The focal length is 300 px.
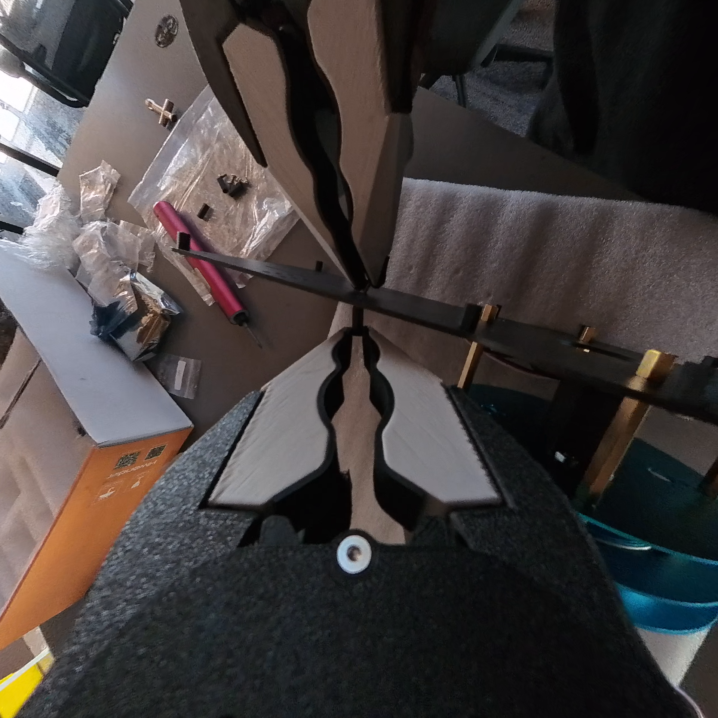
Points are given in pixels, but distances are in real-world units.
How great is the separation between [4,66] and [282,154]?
91.59 inches

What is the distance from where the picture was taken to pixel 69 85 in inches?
56.35

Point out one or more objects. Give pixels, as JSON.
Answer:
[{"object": "black plate", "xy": [408, 307]}, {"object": "window", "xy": [15, 116]}]

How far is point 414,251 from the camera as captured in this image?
0.234 m

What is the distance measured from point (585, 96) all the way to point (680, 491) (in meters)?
0.228

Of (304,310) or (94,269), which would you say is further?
(94,269)

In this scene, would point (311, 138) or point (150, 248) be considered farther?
point (150, 248)

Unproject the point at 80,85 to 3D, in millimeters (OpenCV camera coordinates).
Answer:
(-1353, -1326, 1462)

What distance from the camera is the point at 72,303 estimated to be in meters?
0.340

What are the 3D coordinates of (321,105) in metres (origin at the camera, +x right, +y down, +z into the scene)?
(-0.016, -0.109, 0.130)

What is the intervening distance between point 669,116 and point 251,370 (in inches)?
13.13

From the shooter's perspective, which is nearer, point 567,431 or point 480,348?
point 567,431

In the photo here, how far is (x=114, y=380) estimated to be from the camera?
0.290m

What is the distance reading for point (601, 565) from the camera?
54 millimetres

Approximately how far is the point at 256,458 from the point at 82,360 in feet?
1.045

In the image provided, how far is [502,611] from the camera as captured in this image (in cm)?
4.5

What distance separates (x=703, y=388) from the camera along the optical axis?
0.239 ft

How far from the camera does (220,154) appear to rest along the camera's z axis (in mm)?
307
